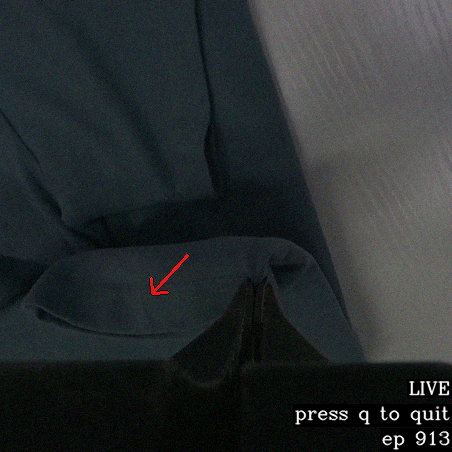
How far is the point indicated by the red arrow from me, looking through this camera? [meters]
0.174 meters
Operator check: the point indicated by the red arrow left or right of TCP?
Left
